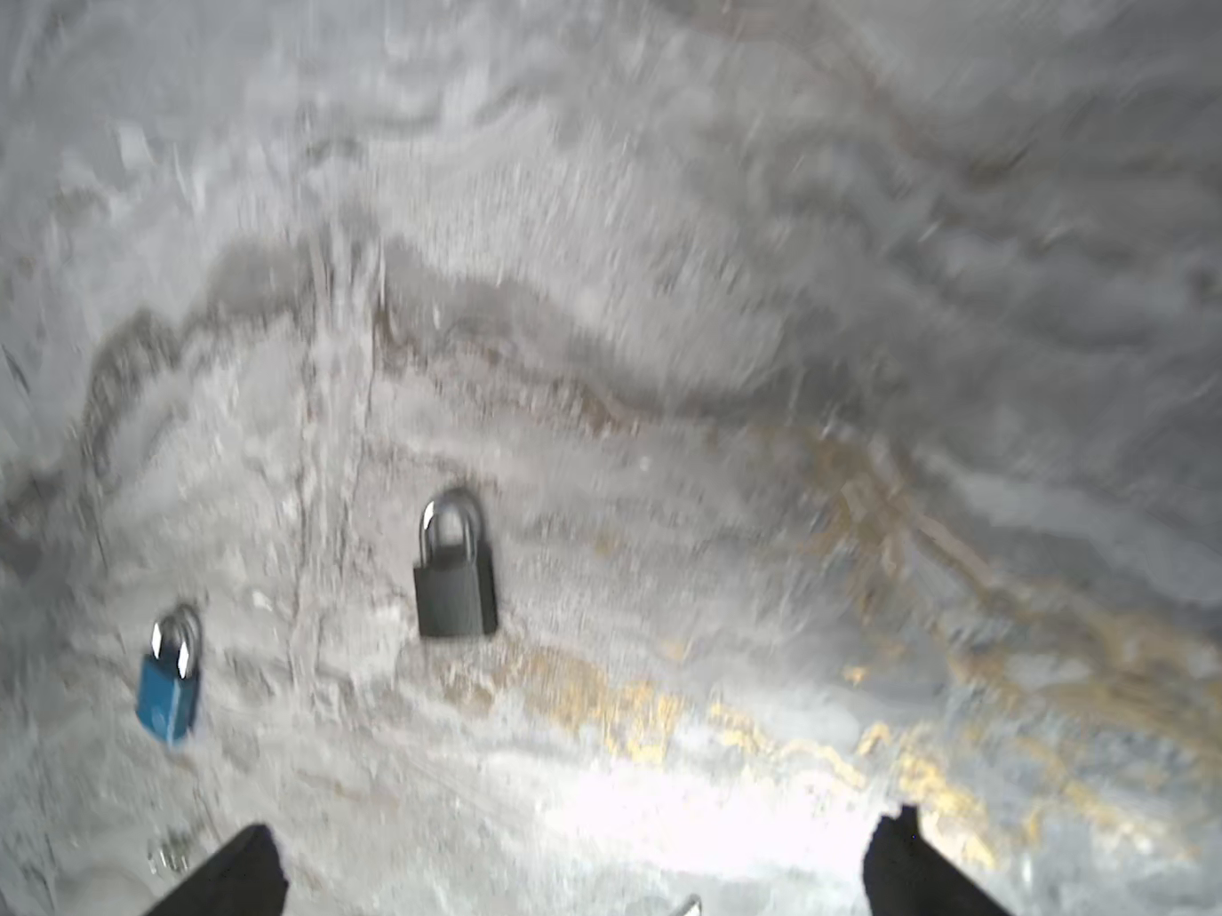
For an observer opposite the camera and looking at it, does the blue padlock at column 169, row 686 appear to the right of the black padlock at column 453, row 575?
yes

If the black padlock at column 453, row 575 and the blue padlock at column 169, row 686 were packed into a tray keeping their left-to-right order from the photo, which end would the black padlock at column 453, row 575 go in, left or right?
right

